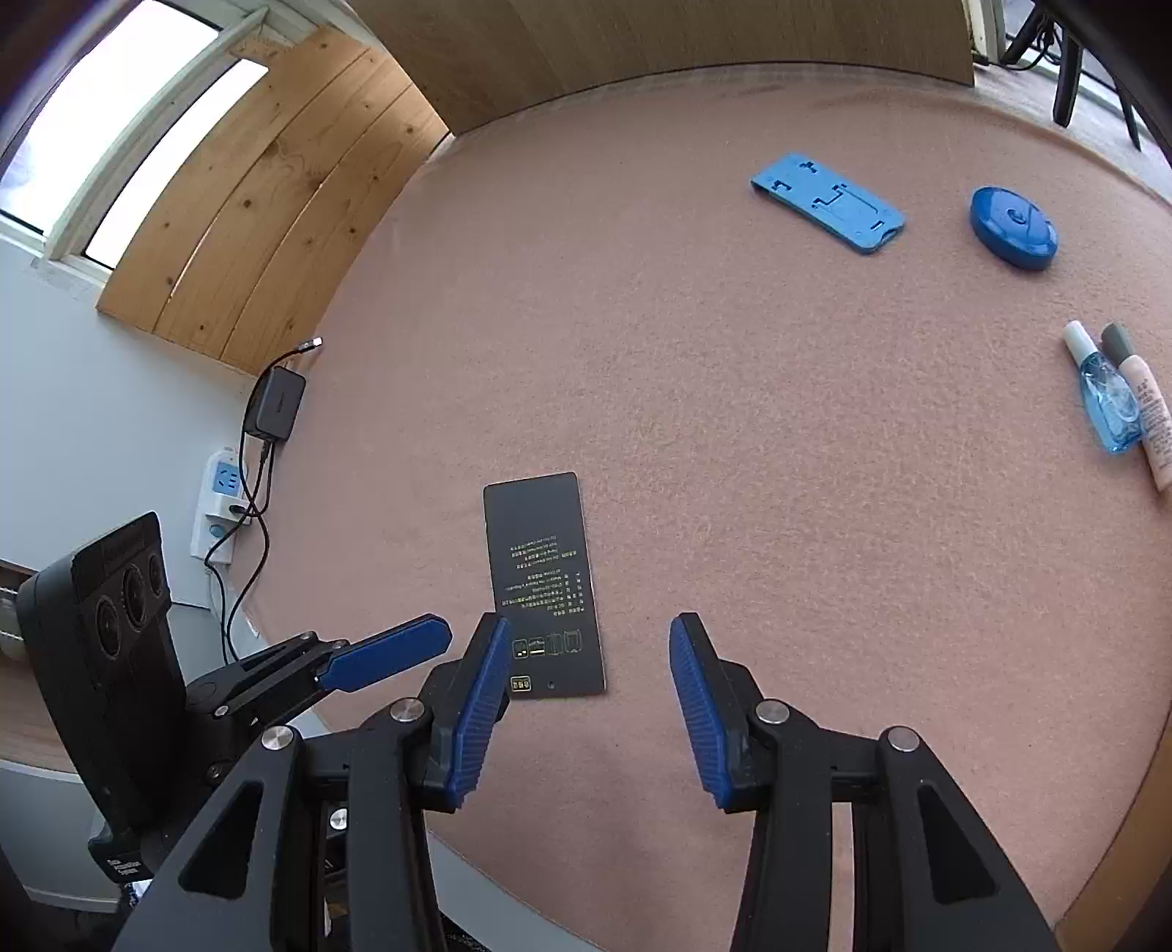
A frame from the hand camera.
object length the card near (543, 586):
10 centimeters
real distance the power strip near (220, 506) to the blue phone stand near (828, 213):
53 centimeters
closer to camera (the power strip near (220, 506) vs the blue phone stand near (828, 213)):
The blue phone stand
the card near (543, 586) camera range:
19 centimeters
